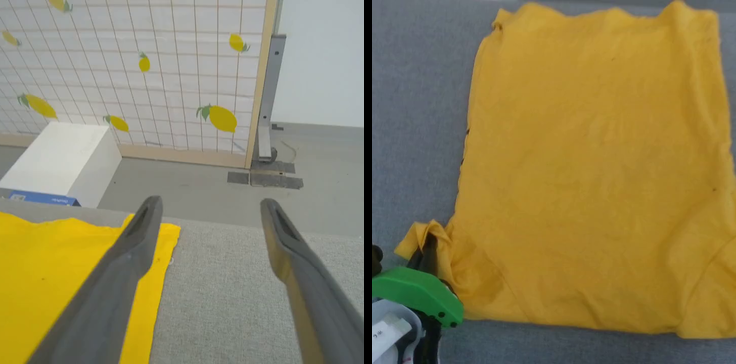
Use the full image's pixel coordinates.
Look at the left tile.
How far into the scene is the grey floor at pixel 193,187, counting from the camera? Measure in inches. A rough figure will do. Along the camera's viewing axis, the grey floor at pixel 193,187 is 33 inches out.
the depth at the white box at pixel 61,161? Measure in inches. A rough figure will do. The depth of the white box at pixel 61,161 is 29 inches.
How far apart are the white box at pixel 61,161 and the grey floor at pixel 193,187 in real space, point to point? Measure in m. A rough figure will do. The white box at pixel 61,161 and the grey floor at pixel 193,187 are 0.40 meters apart.
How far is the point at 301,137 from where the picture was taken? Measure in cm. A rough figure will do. Relative to the camera, the point at 301,137 sits at a depth of 92 centimeters.
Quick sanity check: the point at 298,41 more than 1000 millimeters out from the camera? no
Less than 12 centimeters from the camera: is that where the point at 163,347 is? no
